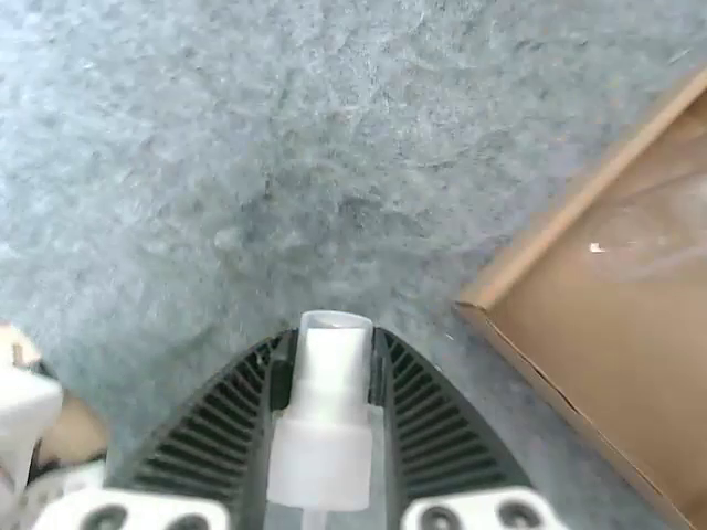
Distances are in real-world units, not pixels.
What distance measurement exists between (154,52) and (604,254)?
0.282 meters

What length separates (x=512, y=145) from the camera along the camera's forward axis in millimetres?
295

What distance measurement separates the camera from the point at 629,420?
0.858ft

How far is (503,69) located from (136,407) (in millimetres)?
286

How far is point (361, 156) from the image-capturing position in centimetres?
28.9

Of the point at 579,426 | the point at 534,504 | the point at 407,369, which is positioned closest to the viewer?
the point at 534,504

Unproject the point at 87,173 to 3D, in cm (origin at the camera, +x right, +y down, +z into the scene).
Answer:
(-15.6, -5.2, 28.4)

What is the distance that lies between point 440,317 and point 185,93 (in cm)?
19.5

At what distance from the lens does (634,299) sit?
0.885 ft

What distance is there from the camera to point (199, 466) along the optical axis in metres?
0.088

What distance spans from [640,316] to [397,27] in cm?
21.6

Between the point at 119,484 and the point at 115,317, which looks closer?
the point at 119,484

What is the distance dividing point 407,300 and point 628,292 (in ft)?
0.390

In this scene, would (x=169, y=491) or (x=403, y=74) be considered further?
(x=403, y=74)

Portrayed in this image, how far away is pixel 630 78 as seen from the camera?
29.6 centimetres

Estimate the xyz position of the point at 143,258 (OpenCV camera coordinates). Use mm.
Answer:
(-122, -4, 279)

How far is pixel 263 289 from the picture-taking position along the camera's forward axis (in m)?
0.277

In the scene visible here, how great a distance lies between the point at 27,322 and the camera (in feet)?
0.910

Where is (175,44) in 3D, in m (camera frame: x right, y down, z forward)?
(-0.110, -0.130, 0.294)

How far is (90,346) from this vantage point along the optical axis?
10.81 inches

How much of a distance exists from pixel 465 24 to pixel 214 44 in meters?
0.150

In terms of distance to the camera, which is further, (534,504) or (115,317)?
(115,317)

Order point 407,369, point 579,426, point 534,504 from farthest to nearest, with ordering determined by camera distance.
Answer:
point 579,426 → point 407,369 → point 534,504
